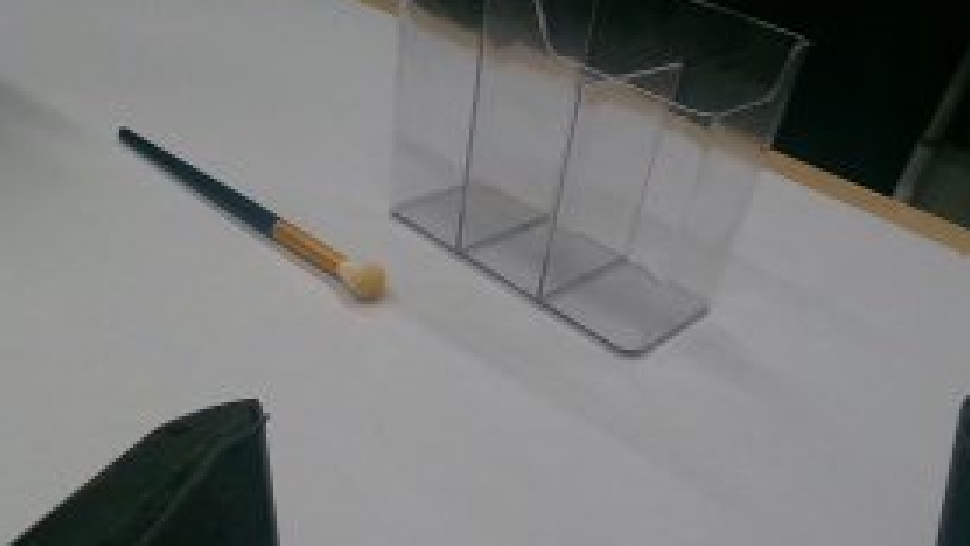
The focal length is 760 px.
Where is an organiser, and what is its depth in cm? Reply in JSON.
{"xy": [597, 92], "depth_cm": 22.4}
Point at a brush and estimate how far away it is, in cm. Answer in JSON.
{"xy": [358, 274], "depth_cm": 25.7}
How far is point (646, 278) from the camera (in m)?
0.245
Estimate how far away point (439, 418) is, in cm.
22.1
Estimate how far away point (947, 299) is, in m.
0.344
